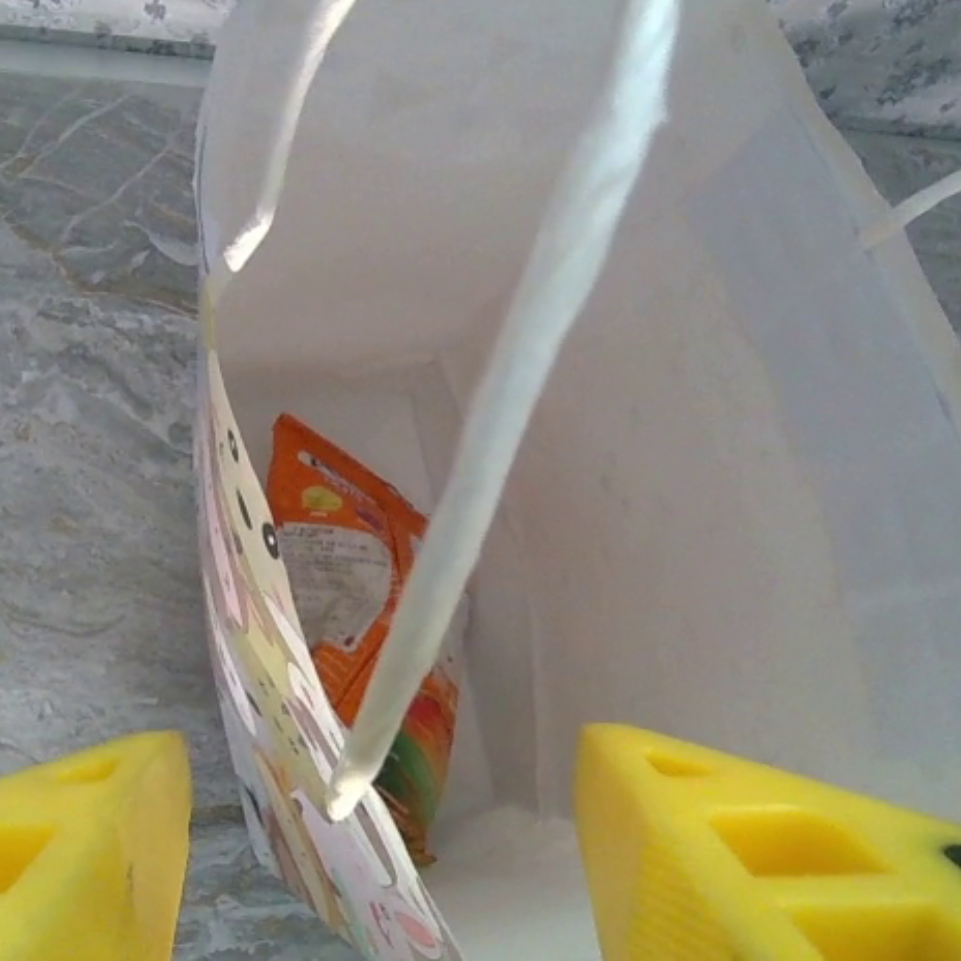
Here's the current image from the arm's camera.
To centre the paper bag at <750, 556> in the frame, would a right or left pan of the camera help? right
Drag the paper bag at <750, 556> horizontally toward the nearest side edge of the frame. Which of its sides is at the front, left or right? right
